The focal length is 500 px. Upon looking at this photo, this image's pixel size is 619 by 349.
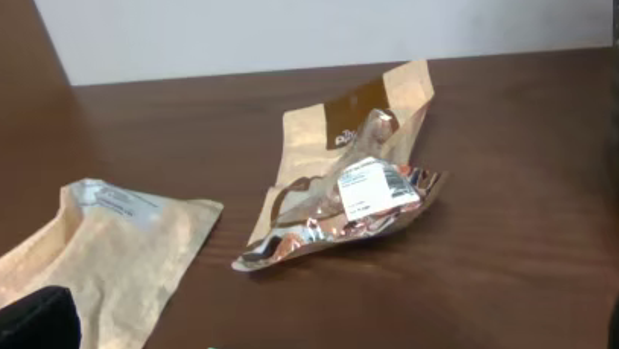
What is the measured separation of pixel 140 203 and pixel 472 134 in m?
0.294

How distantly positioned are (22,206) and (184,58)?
0.958 feet

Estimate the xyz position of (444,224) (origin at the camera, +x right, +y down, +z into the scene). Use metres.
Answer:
(0.099, 0.036, 0.363)

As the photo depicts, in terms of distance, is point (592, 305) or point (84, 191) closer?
point (592, 305)

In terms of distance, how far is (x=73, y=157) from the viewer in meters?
0.550

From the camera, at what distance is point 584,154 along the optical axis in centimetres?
40.0

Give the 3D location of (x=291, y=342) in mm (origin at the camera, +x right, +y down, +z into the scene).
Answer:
(-11, 100, 305)

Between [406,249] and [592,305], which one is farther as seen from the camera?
[406,249]

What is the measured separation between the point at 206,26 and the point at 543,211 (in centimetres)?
47.3

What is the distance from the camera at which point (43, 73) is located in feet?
2.253

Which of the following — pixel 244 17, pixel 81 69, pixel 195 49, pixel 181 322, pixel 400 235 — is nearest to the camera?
pixel 181 322

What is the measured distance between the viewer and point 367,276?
1.103 ft

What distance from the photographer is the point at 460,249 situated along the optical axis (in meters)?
0.341

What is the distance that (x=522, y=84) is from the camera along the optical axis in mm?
514

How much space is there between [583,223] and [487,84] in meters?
0.228

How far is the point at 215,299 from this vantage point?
0.343 meters

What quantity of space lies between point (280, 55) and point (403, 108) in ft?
0.861

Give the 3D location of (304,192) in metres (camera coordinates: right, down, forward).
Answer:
(-0.004, 0.014, 0.406)

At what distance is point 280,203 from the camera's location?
0.405m

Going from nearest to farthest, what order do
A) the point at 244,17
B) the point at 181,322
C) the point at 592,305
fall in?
the point at 592,305, the point at 181,322, the point at 244,17

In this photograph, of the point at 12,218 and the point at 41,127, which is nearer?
the point at 12,218

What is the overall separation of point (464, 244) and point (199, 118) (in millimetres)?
352

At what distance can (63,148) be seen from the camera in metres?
0.572
